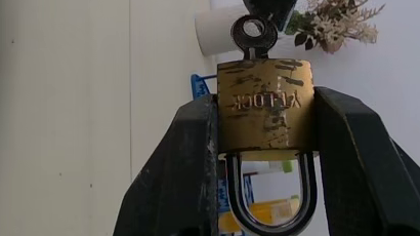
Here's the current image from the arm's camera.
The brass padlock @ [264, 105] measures two centimetres across.
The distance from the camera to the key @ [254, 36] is eleven centimetres.
